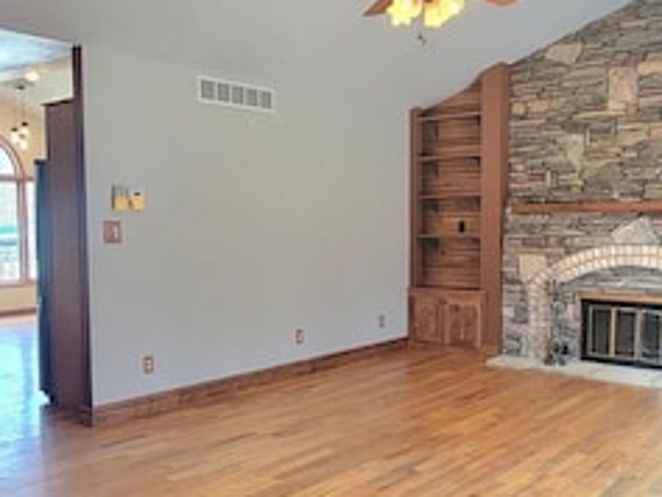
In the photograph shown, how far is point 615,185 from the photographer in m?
6.96

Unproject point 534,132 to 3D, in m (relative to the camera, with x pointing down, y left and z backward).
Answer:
(-1.10, -1.93, -7.38)

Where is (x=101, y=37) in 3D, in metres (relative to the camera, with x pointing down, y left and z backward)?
(-1.35, 1.47, -4.99)

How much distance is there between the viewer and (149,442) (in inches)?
186

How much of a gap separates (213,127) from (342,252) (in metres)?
1.88

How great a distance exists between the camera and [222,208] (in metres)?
5.94

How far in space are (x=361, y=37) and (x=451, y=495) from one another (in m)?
3.62

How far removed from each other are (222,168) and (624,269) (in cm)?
368

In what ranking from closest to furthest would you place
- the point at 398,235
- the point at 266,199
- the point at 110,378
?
the point at 110,378 → the point at 266,199 → the point at 398,235

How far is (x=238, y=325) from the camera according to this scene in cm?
611

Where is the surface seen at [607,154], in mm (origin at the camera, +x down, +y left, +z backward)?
(-839, -2486, -6987)

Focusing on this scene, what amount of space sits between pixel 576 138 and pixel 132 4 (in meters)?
4.26

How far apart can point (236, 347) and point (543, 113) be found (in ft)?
11.9

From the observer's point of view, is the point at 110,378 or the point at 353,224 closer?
the point at 110,378

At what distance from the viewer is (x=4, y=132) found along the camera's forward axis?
10782mm

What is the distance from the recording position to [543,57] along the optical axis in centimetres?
727

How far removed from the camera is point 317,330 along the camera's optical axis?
6.88 m

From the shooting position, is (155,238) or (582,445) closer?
(582,445)

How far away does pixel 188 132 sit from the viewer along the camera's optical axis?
5691mm

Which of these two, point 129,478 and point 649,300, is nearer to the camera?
point 129,478

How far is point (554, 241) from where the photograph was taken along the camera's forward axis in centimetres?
724

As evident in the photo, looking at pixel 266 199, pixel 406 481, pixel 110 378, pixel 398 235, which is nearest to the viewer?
pixel 406 481

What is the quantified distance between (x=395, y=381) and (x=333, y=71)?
2623 mm
